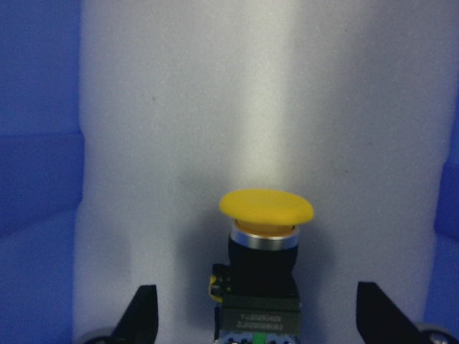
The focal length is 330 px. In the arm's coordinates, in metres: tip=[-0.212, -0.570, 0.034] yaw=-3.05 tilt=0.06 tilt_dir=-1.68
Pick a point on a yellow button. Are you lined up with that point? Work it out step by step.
Yellow button: pixel (254, 206)
Where the gripper would land: (255, 292)
Error right in the image ≈ -0.001 m
Error up in the image ≈ 0.044 m
Image right, in the arm's axes = (cos(yaw), sin(yaw)) = (cos(-3.05), sin(-3.05)) = (-0.996, -0.091)
Image up, in the arm's axes = (-sin(yaw), cos(yaw)) = (0.091, -0.996)
Move = error right × image right + error up × image up = -0.001 × (-0.996, -0.091) + 0.044 × (0.091, -0.996) = (0.005, -0.044) m
Target = tip + move = (-0.212, -0.570) + (0.005, -0.044) = (-0.207, -0.614) m
Distance to move = √(0.005² + (-0.044)²) = 0.044 m
Lined up (within 0.02 m)? 0.044 ≥ 0.02, so no
